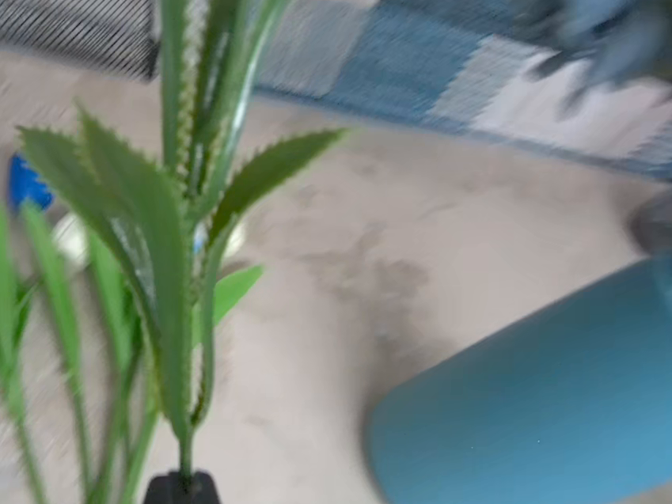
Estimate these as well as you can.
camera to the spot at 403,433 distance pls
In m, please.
0.380 m
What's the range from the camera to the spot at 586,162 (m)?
0.821 m
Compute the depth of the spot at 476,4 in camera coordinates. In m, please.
0.602 m
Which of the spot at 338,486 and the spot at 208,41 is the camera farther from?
The spot at 338,486
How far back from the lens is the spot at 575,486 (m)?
0.314 m
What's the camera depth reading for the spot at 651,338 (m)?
0.270 m
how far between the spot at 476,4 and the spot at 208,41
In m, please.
0.600 m
